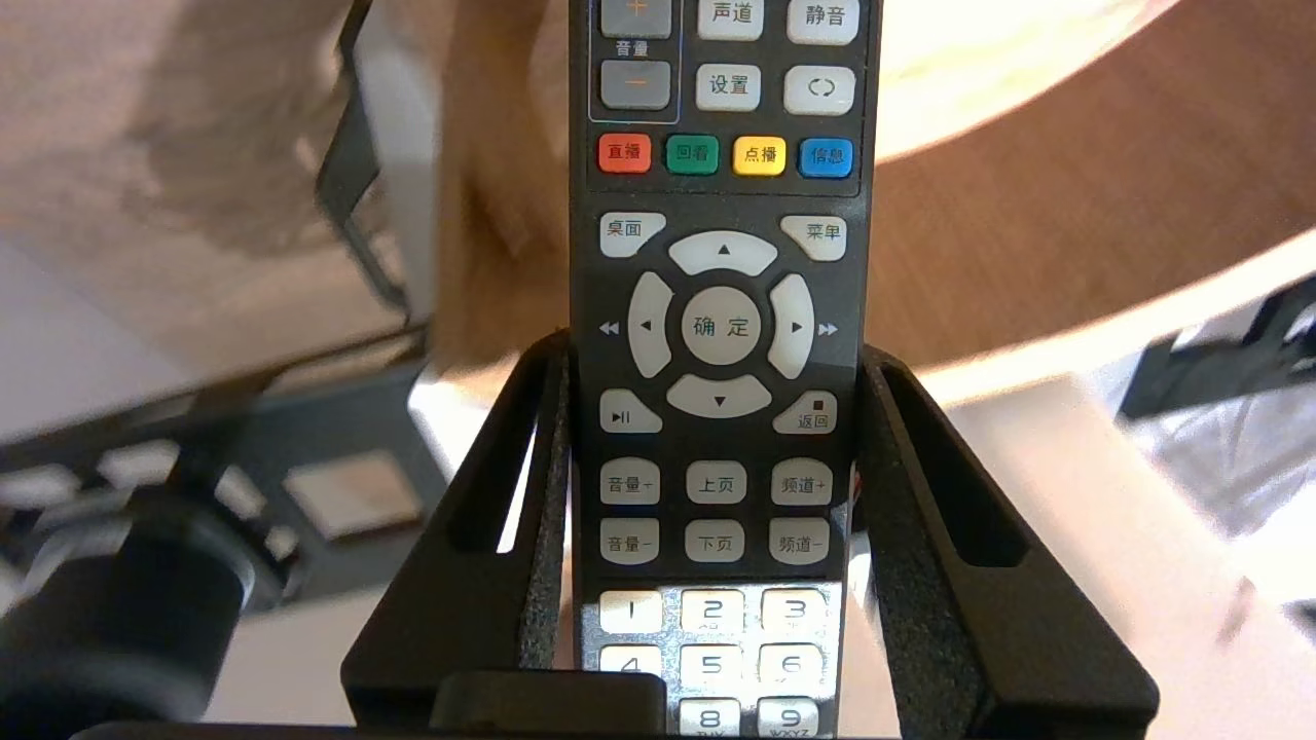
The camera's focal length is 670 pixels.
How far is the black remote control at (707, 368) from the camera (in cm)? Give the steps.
Physical span: about 4.3 cm
Edges: (574, 368), (856, 368)
Apparent span = 856 - 574 = 282 px
Distance from the camera = focal length * physical span / apparent span = 670 * 4.3 / 282 = 10.2 cm
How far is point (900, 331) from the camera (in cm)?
22.8
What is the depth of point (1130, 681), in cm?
5.8
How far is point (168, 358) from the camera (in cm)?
89.8
